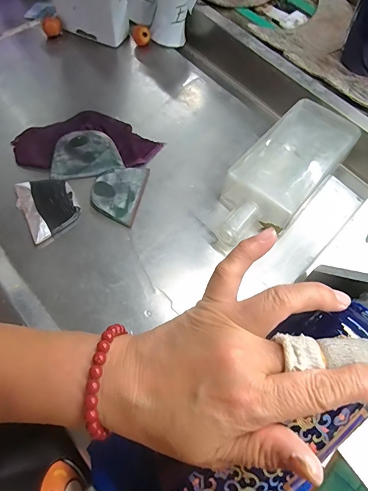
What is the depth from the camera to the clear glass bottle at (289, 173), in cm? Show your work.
Edge pixels: (331, 111), (222, 240)
Physical span across the line of sight ≈ 20.5 cm
Span in the image = √((331 − 222)² + (240 − 111)²) = 169 px
Focal length ≈ 360 px
Depth = focal length × physical span / span in the image = 360 × 20.5 / 169 = 43.7 cm
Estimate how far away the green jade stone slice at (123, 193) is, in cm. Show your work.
Edge pixels: (143, 166), (123, 225)
Physical span across the line of sight ≈ 7.4 cm
Span in the image = √((143 − 123)² + (225 − 166)²) = 62 px
Depth = focal length × physical span / span in the image = 360 × 7.4 / 62 = 43.0 cm
